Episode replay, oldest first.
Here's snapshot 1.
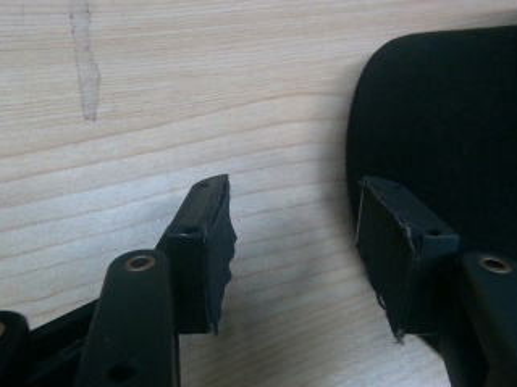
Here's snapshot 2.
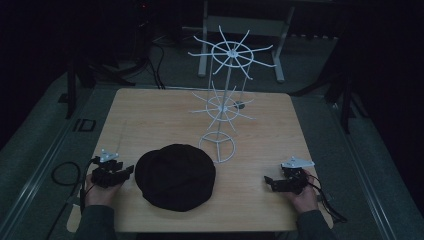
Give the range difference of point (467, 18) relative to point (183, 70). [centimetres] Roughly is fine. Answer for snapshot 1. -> 3 centimeters
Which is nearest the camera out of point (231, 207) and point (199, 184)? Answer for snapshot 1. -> Point (199, 184)
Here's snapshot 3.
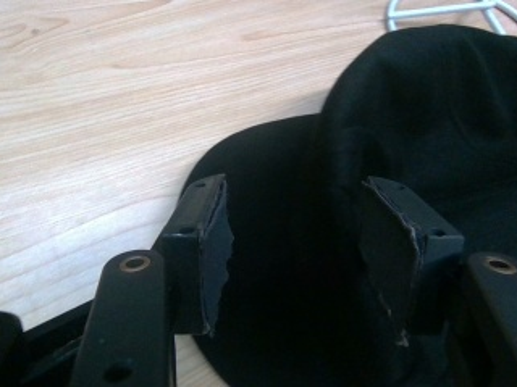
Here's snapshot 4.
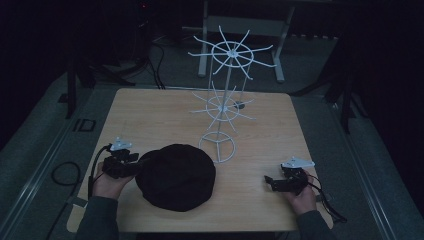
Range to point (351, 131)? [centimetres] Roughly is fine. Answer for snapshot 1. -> 14 centimeters
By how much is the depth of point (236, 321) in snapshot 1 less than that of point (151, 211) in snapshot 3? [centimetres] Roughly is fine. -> 7 centimeters
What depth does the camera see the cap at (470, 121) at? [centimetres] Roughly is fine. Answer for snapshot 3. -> 22 centimeters
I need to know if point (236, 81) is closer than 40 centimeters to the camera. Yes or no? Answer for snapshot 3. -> Yes
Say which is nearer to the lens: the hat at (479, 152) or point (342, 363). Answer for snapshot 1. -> Point (342, 363)
